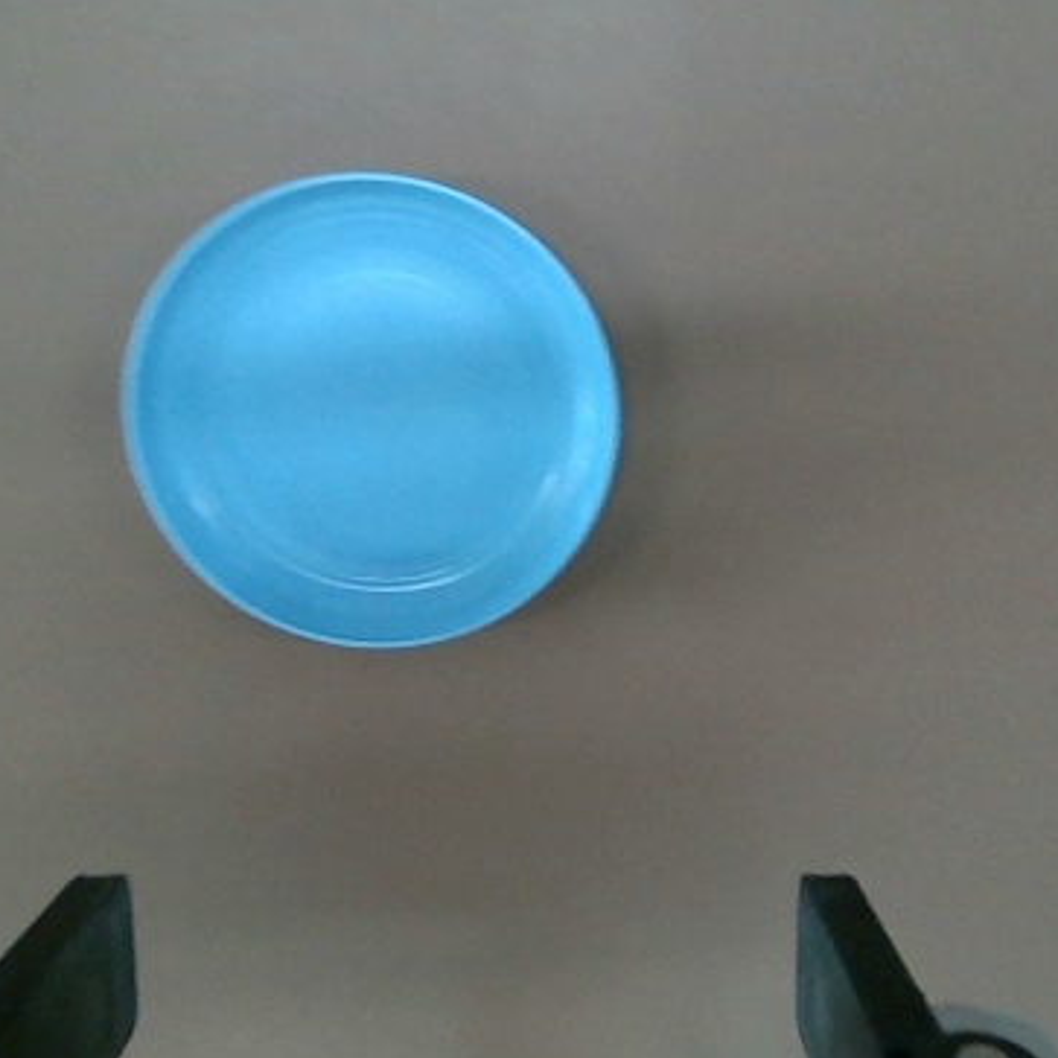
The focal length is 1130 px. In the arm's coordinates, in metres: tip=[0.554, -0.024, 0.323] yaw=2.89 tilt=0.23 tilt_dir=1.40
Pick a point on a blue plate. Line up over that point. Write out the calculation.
Blue plate: at (371, 403)
Going straight down, the gripper lands at: (498, 379)
Error right in the picture ~ -0.053 m
Error up in the picture ~ -0.010 m
Picture right, in the arm's axes = (cos(yaw), sin(yaw)) = (cos(2.89), sin(2.89)) = (-0.969, 0.249)
Picture up, in the arm's axes = (-sin(yaw), cos(yaw)) = (-0.249, -0.969)
Move = error right * picture right + error up * picture up = -0.053 * (-0.969, 0.249) + (-0.010) * (-0.249, -0.969) = (0.054, -0.004) m
New position = tip + move = (0.554, -0.024) + (0.054, -0.004) = (0.608, -0.028) m
Length of the move = sqrt(0.054**2 + (-0.004)**2) = 0.054 m
Lined up before the move (within 0.02 m)? 0.054 >= 0.02, so no
